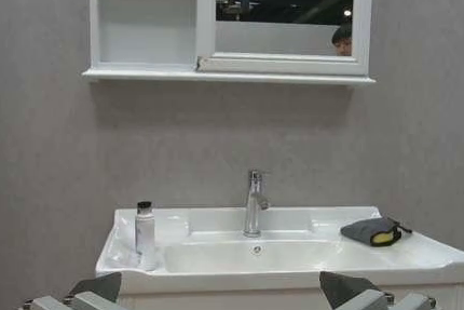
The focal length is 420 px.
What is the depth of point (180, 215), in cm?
123.5
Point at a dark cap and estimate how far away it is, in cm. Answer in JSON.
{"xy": [145, 205], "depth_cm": 89.8}
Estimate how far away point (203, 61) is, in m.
1.107
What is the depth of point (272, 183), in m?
1.283
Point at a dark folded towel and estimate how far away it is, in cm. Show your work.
Pixel: (370, 231)
Edge pixels: (344, 237), (407, 228)
Span in the image = √((407 - 344)² + (237 - 228)²) = 64 px
Physical span ≈ 16.8 cm
Depth = focal length × physical span / span in the image = 420 × 16.8 / 64 = 110.2 cm
